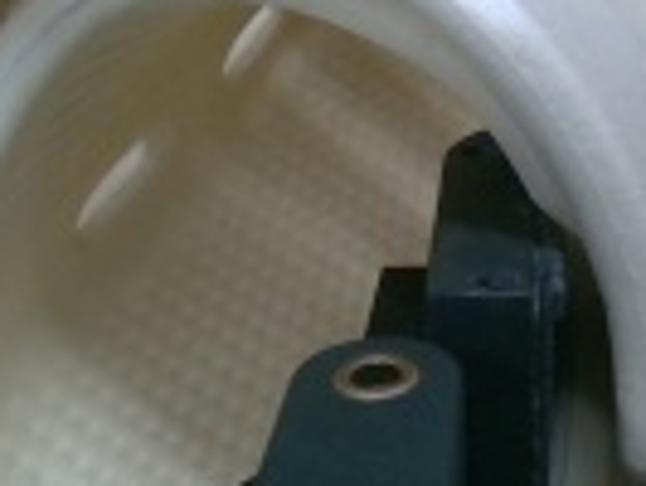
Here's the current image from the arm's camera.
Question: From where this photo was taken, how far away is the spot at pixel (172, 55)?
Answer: 16.8 centimetres

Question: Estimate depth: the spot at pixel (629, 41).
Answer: 10.8 centimetres

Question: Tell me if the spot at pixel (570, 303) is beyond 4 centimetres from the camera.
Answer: yep

